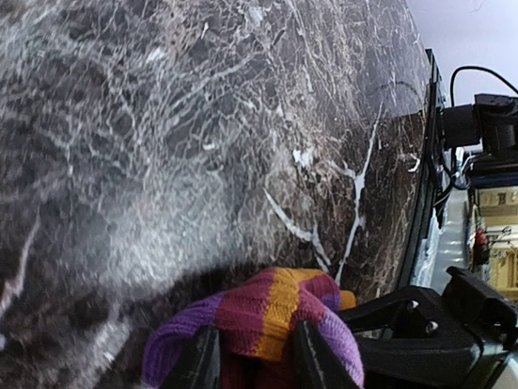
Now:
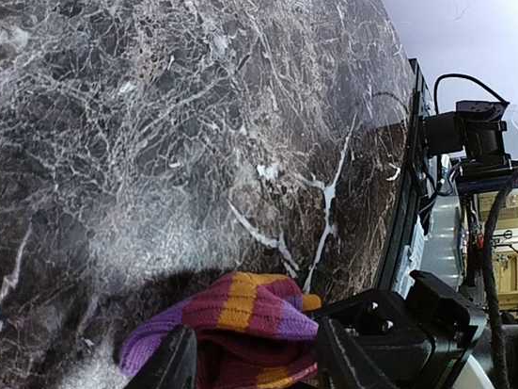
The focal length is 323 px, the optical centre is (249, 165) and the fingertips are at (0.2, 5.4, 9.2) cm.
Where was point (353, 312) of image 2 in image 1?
[391, 311]
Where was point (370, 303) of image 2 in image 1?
[410, 302]
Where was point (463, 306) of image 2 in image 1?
[509, 307]
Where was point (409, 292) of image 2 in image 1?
[446, 290]
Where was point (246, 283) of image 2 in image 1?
[287, 280]
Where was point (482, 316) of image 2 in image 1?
out of view
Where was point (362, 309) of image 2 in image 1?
[401, 308]
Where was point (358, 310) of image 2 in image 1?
[397, 309]
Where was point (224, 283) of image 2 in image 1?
[260, 280]
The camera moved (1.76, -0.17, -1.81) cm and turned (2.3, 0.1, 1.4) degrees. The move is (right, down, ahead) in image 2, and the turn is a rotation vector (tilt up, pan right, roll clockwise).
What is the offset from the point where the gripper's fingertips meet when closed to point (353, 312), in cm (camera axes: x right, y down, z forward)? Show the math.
In image 1: (391, 311)
Lens distortion: too large to triangulate
Depth by eye ≈ 15.5 cm
Right of the camera ≈ 5.6 cm
Down from the camera ≈ 7.8 cm
From the fingertips = (right, down, depth) - fingertips = (5.6, 7.8, 15.5) - (0.2, 5.4, 9.2) = (5.4, 2.4, 6.3) cm
Between the fingers? no
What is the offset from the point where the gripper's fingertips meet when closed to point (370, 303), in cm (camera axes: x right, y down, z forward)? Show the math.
In image 1: (410, 302)
Lens distortion: too large to triangulate
Depth by eye ≈ 15.3 cm
Right of the camera ≈ 6.4 cm
Down from the camera ≈ 7.3 cm
From the fingertips = (right, down, depth) - fingertips = (6.4, 7.3, 15.3) - (0.2, 5.4, 9.2) = (6.2, 1.9, 6.1) cm
Between the fingers? no
